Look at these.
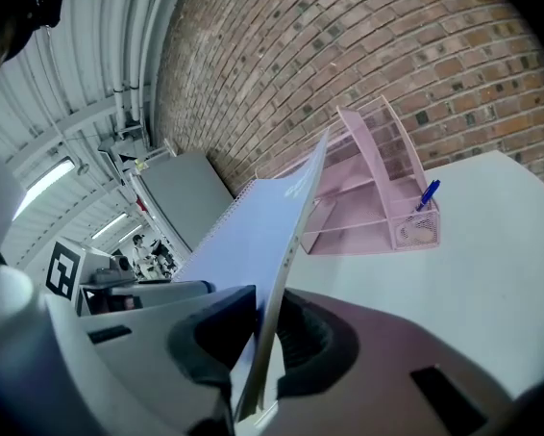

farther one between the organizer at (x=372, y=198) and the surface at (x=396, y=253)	the organizer at (x=372, y=198)
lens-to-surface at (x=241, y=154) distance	34.3 inches
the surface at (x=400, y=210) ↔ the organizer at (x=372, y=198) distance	3.4 inches
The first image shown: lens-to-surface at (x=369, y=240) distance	12.1 inches
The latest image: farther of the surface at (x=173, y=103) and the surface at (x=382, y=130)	the surface at (x=173, y=103)
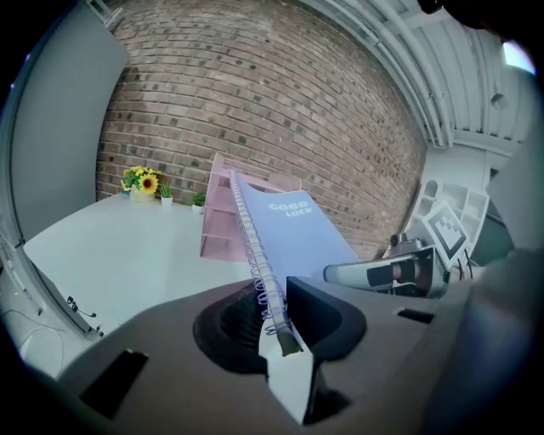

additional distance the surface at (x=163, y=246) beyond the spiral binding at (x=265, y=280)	8.6 inches
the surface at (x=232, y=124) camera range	21.2 inches
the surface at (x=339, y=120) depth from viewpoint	26.5 inches
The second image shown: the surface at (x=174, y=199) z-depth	22.8 inches
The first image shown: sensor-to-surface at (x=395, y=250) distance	9.3 inches
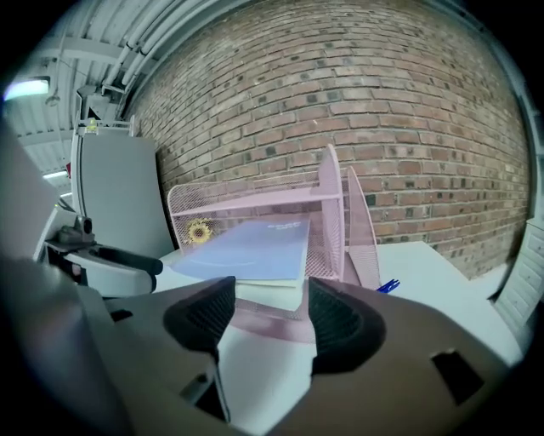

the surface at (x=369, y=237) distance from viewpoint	8.6 inches
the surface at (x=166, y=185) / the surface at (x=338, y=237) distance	42.3 inches
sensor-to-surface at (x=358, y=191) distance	10.5 inches
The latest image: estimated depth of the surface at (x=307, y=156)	17.3 inches
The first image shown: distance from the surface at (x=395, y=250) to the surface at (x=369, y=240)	2.9 inches
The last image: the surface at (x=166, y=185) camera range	29.9 inches
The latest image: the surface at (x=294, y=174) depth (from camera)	18.7 inches
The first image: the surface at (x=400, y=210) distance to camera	8.4 inches
